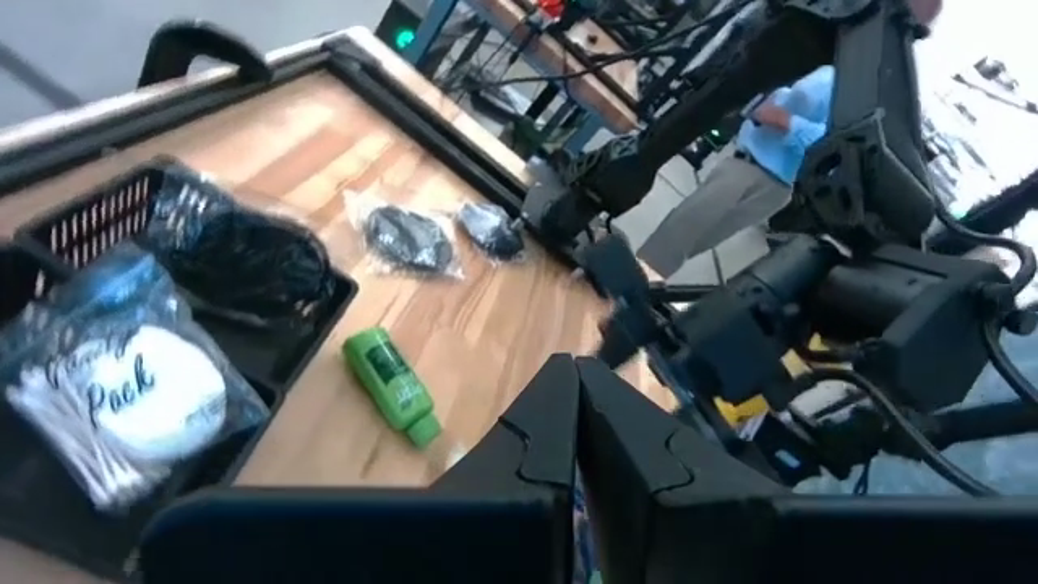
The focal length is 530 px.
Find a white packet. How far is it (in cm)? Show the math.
Location: (120, 390)
Endpoints: (54, 292), (182, 466)
Size in pixels = √((182 − 54)² + (466 − 292)²) = 216 px
Actual size ≈ 11.3 cm
Depth = focal length × actual size / size in pixels = 530 × 11.3 / 216 = 27.7 cm
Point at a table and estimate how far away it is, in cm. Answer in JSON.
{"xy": [471, 333], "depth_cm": 53.3}
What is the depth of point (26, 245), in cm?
26.5
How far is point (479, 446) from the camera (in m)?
0.07
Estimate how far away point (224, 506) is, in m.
0.03
